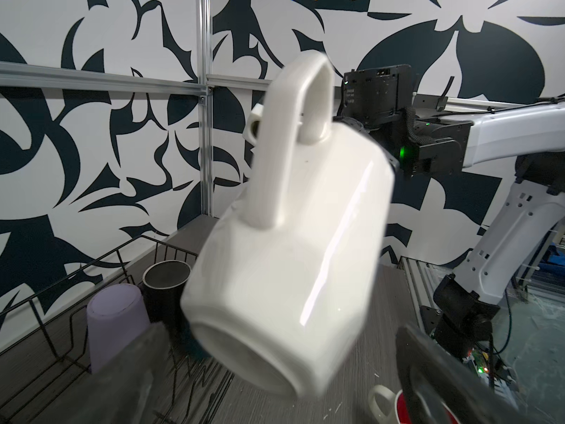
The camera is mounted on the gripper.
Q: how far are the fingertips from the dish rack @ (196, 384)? Approximately 15.3 in.
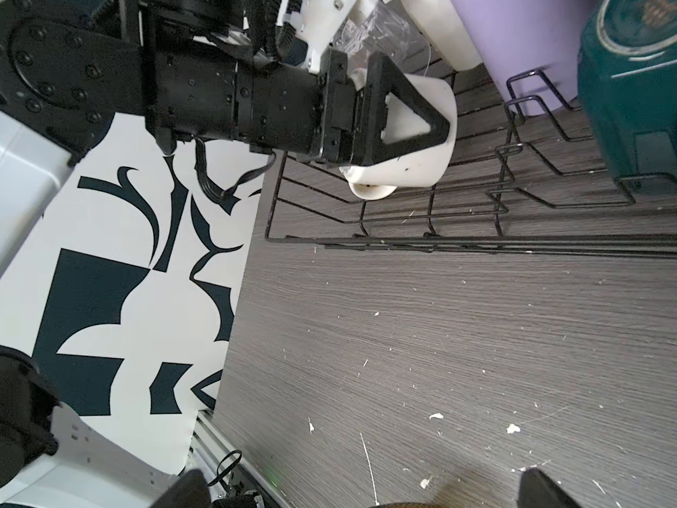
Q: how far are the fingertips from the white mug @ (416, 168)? Approximately 9.4 in.
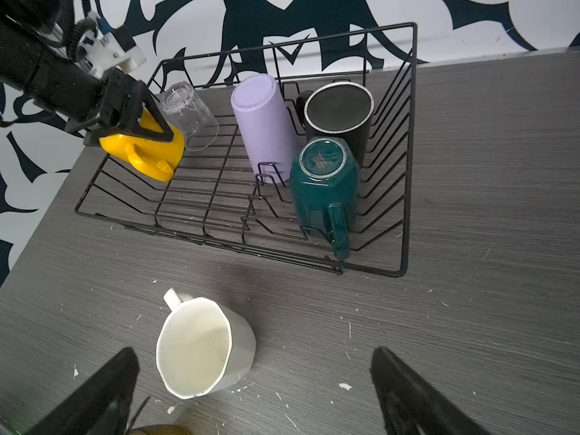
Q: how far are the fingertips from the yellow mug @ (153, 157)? Approximately 12.8 in.
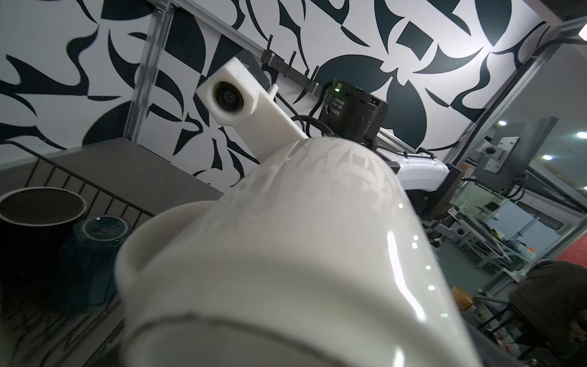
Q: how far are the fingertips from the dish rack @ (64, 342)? Approximately 15.6 in.
